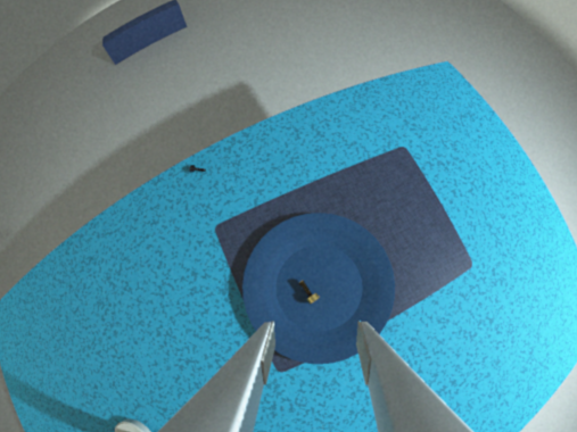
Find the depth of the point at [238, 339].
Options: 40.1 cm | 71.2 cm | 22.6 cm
40.1 cm
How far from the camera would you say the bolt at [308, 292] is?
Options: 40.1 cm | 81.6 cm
40.1 cm
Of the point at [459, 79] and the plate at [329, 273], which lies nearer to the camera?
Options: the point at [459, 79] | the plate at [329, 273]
the plate at [329, 273]
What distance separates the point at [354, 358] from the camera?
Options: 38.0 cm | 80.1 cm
38.0 cm
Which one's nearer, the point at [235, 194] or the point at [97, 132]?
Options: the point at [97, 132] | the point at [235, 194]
the point at [235, 194]
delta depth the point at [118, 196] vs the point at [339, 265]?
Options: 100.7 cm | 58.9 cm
100.7 cm
